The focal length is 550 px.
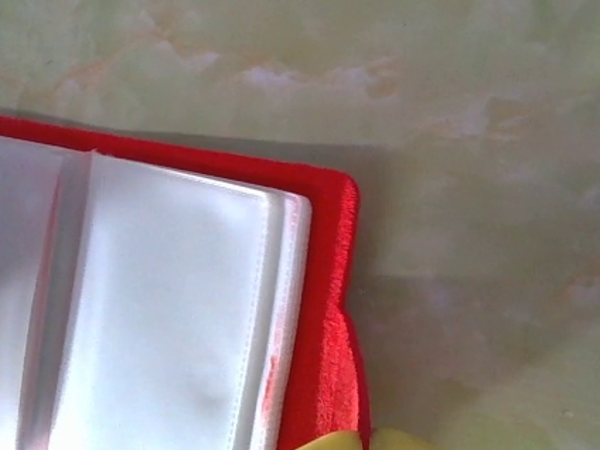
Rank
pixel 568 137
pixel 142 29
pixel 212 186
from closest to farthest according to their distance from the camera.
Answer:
pixel 568 137 < pixel 212 186 < pixel 142 29

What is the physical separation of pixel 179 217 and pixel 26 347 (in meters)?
0.062

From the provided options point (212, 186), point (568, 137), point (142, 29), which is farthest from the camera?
point (142, 29)

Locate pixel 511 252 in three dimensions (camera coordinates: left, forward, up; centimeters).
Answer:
(-4.6, 11.5, -0.6)

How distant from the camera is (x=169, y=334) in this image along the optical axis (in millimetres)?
142

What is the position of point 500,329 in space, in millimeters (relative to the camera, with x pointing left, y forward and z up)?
(-44, 116, -23)

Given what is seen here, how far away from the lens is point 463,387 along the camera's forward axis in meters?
0.119

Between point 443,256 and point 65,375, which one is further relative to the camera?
point 65,375

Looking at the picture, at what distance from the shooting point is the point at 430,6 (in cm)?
12.5

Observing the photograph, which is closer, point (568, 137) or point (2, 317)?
point (568, 137)

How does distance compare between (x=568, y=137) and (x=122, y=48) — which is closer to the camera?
(x=568, y=137)

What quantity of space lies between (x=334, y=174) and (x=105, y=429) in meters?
0.091

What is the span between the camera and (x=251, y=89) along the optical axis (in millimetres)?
146

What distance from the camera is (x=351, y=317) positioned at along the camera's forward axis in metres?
0.131

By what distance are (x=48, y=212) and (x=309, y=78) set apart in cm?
8.2

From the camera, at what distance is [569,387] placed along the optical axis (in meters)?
0.109

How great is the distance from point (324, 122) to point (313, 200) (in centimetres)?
2.0

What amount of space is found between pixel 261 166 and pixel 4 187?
3.16 inches

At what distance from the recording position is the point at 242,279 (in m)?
0.133

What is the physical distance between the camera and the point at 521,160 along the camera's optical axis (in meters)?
0.115

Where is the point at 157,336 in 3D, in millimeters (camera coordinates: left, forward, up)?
(36, 143, -28)

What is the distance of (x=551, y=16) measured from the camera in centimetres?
11.4

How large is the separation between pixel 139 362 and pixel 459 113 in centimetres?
10.1
